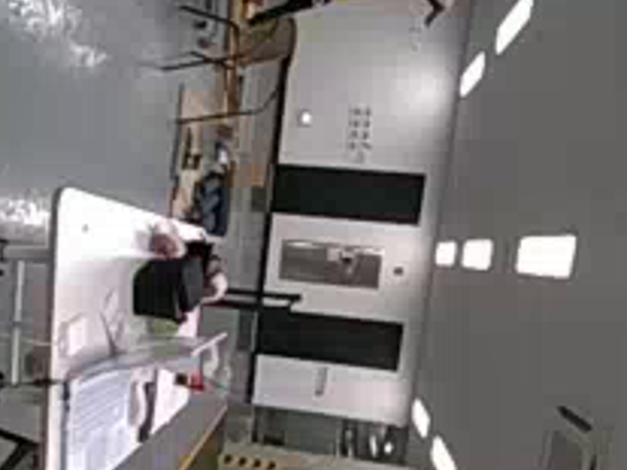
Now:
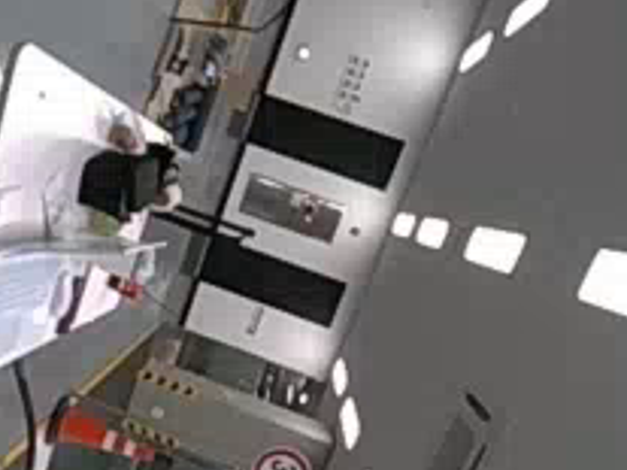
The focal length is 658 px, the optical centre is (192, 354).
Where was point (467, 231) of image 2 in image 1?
[513, 245]
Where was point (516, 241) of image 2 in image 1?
[566, 243]
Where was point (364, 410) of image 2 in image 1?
[456, 447]
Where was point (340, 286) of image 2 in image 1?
[398, 328]
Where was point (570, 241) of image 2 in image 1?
[624, 230]
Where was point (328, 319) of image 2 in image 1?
[394, 363]
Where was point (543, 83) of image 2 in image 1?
[549, 87]
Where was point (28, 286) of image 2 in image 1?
[107, 404]
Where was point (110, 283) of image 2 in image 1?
[178, 381]
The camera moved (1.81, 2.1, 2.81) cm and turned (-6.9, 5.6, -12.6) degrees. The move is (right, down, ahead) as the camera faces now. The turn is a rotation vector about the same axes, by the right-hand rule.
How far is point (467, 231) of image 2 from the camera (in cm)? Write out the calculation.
In image 1: (513, 245)
Lens distortion: small
Corrected for the turn = (513, 245) rotated by (6.9, -5.6, 12.6) degrees = (467, 234)
Disparity in y = 234 - 231 = 3 px, too small to triangulate
Estimated depth: about 561.8 cm
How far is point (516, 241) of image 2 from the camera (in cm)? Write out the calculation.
In image 1: (566, 243)
Lens distortion: small
Corrected for the turn = (566, 243) rotated by (6.9, -5.6, 12.6) degrees = (515, 244)
Disparity in y = 244 - 241 = 3 px, too small to triangulate
Estimated depth: about 445.2 cm
